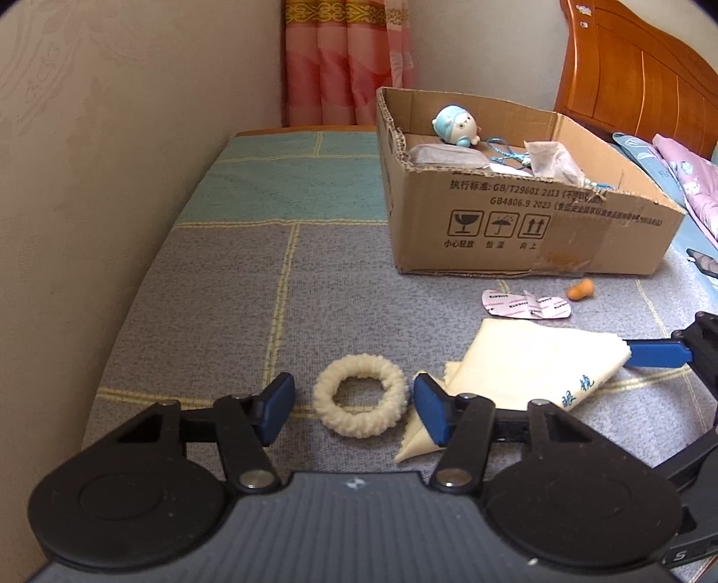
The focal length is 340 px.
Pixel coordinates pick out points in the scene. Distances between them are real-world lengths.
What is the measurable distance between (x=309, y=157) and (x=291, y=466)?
302 millimetres

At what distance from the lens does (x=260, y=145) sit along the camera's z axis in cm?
36.1

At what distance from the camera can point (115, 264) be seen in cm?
19.4

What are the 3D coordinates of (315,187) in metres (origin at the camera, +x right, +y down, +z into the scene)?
(-0.035, -0.103, 0.289)

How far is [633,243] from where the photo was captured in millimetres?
189

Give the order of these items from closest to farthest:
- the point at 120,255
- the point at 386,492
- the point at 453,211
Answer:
the point at 386,492 < the point at 453,211 < the point at 120,255

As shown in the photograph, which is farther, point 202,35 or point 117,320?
point 202,35

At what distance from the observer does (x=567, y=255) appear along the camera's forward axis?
0.201 m

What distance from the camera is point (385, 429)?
5.83 inches

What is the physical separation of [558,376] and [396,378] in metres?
0.080

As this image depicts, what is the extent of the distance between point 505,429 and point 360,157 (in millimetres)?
313

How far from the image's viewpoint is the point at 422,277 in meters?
0.213

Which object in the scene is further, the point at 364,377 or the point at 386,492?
the point at 364,377

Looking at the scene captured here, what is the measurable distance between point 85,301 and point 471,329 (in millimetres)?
243

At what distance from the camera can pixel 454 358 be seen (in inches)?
6.90

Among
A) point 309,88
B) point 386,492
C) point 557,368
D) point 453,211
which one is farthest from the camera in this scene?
point 309,88

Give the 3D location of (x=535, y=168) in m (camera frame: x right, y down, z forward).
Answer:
(0.174, -0.129, 0.270)

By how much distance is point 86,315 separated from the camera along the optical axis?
0.164 m

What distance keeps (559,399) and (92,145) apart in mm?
306

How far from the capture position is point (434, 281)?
211mm

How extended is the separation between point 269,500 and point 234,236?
0.730ft

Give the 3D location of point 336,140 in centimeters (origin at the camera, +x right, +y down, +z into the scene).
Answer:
(-2.1, -19.3, 36.7)

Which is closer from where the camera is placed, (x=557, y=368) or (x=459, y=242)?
(x=557, y=368)
